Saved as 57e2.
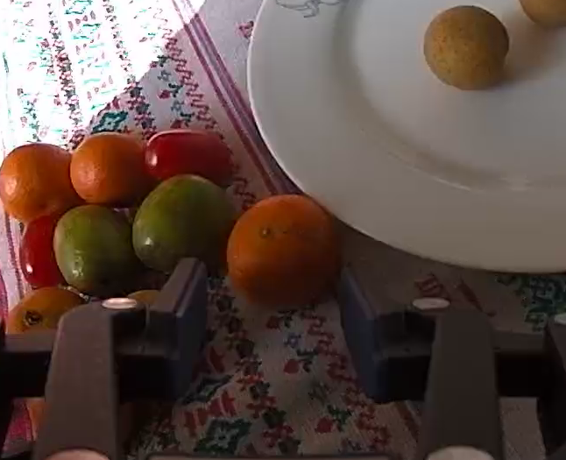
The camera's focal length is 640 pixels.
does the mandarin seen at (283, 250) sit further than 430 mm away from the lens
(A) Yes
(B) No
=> (B) No
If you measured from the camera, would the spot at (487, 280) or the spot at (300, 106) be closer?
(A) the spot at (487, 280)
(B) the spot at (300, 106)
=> (A) the spot at (487, 280)
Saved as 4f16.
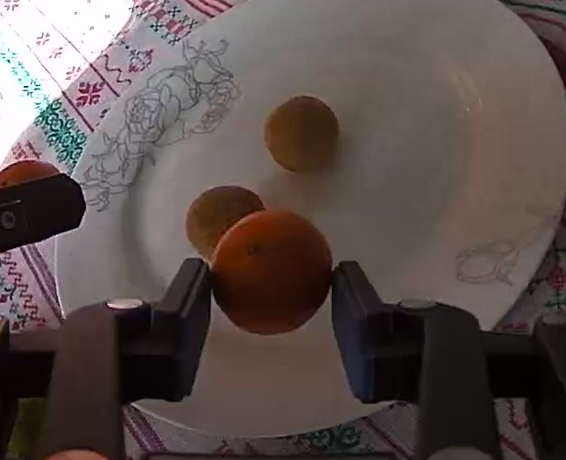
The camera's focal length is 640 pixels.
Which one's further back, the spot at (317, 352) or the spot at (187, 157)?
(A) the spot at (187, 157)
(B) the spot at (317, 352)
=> (A) the spot at (187, 157)
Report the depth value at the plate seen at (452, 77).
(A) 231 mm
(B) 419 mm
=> (A) 231 mm
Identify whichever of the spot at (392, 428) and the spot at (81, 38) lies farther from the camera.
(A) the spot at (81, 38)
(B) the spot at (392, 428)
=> (A) the spot at (81, 38)
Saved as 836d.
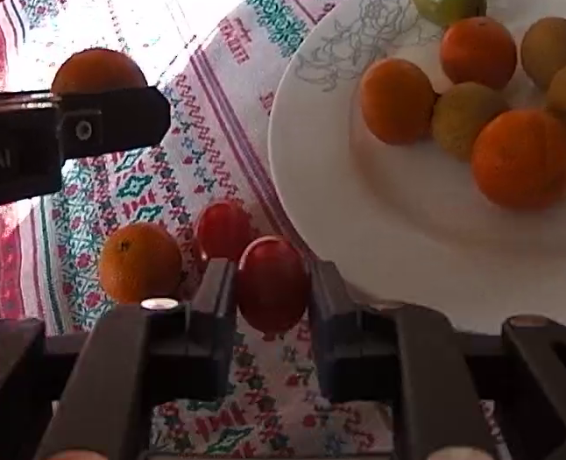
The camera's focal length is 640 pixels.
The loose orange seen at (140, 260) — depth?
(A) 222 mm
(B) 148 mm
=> (A) 222 mm
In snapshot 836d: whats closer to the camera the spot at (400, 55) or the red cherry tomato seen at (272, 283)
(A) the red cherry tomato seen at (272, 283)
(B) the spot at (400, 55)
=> (A) the red cherry tomato seen at (272, 283)
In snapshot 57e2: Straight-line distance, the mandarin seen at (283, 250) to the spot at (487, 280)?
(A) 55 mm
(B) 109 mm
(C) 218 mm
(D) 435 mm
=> (A) 55 mm
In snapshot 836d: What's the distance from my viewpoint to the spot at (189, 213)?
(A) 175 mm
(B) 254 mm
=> (B) 254 mm
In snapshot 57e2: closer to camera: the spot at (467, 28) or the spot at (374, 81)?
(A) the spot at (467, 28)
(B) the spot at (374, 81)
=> (A) the spot at (467, 28)
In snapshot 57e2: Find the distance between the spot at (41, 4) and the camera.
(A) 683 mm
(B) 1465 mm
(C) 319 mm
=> (C) 319 mm
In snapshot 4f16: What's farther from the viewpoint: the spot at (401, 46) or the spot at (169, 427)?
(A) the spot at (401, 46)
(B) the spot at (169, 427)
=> (A) the spot at (401, 46)
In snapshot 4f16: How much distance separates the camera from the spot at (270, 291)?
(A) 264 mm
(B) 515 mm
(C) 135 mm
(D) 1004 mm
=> (C) 135 mm
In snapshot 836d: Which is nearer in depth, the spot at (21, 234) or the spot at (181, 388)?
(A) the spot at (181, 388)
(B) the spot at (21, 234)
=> (A) the spot at (181, 388)
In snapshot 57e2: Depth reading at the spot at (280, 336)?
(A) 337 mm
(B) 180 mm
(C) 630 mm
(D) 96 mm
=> (B) 180 mm
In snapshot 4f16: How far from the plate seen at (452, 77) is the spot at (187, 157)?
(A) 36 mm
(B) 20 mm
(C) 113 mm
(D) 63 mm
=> (C) 113 mm
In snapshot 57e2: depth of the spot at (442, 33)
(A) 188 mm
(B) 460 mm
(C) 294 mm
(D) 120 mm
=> (A) 188 mm
